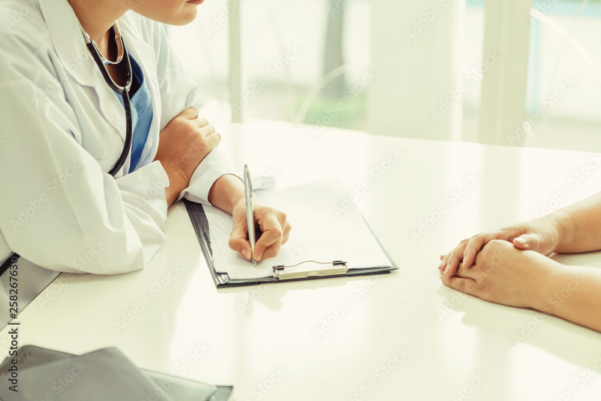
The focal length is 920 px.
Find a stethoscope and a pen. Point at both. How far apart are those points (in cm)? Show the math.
Stethoscope: at (115, 87), depth ≈ 118.9 cm
Pen: at (249, 210), depth ≈ 117.4 cm
Difference in the image plane ≈ 23.4 cm
Depth difference = 118.9 - 117.4 = 1.5 cm
Straight-line distance = sqrt(difference in the image plane^2 + depth difference^2) = sqrt(23.4^2 + 1.5^2) = 23.4 cm
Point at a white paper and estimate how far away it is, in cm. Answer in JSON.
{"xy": [308, 232], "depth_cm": 124.1}
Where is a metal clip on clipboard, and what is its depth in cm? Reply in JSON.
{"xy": [311, 270], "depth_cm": 114.6}
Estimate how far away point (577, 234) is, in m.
1.180
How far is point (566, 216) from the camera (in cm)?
119.1
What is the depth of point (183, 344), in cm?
101.8
